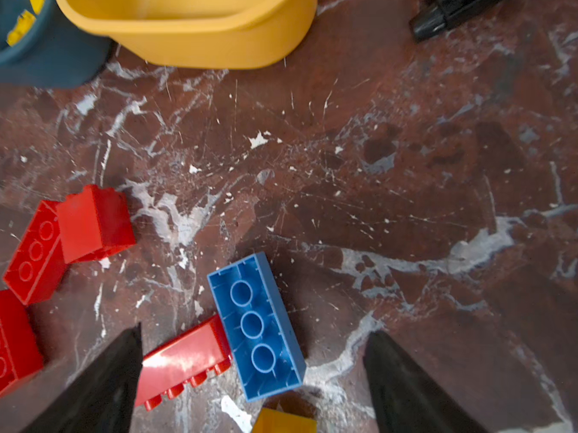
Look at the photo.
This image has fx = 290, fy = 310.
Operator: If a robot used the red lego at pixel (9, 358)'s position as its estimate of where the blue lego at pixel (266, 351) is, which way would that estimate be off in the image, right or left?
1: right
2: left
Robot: 2
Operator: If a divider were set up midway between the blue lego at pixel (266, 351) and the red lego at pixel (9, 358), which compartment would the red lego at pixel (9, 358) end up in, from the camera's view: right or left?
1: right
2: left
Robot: 2
